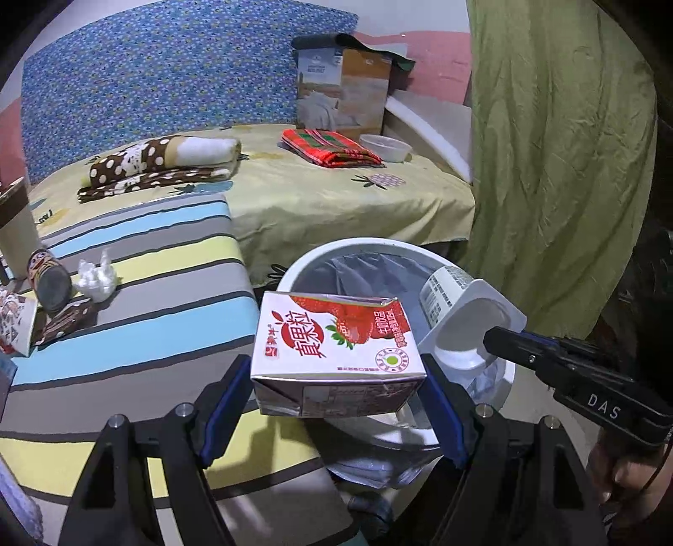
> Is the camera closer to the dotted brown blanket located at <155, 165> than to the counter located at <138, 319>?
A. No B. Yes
A
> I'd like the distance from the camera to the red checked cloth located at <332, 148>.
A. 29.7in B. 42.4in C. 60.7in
A
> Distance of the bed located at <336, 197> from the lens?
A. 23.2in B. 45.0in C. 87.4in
A
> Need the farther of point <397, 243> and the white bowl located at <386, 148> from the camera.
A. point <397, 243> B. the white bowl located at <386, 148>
B
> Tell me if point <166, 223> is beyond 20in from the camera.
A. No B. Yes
A
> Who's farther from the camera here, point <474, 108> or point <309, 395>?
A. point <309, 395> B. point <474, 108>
B
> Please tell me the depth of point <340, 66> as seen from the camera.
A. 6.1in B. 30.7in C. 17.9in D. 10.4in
B
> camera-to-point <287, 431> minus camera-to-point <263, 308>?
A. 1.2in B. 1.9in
A
